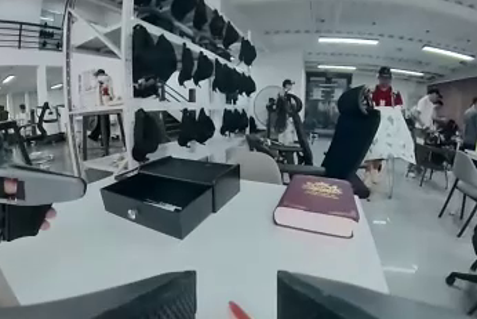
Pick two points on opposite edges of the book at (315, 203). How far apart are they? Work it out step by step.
Actual size ≈ 15.2 cm
Edges: (282, 197), (358, 212)
Size in pixels = √((358 − 282)² + (212 − 197)²) = 77 px
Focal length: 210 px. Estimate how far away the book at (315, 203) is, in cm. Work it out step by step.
Distance = focal length × actual size ÷ size in pixels = 210 × 15.2 ÷ 77 = 41.5 cm
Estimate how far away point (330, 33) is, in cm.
380.5
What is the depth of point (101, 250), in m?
0.31
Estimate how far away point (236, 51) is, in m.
2.25
